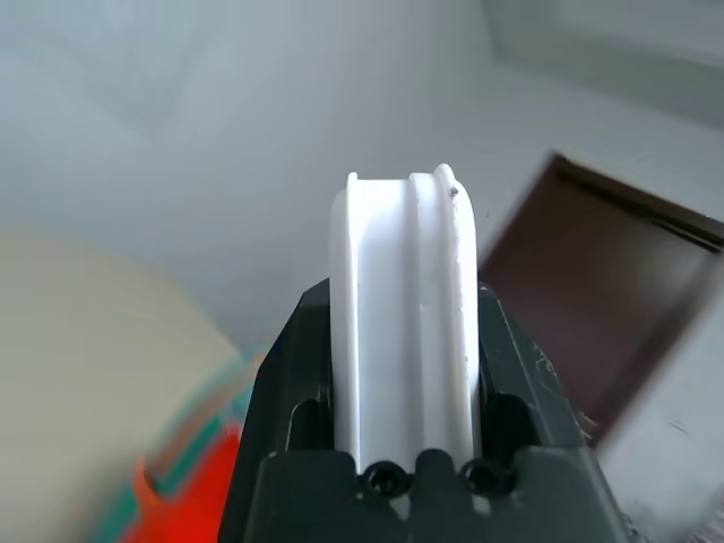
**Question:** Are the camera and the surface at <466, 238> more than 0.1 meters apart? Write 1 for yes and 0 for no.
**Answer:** 0

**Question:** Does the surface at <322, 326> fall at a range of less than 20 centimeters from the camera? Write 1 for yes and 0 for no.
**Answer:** 1

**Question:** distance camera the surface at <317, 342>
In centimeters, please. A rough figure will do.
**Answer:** 9 centimeters.

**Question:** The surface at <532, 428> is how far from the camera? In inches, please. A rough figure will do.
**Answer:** 3 inches.

